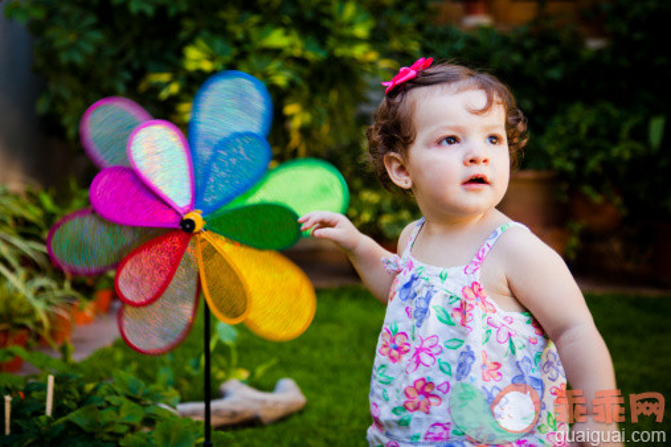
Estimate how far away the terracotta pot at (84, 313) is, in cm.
353.5
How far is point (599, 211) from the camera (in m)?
4.918
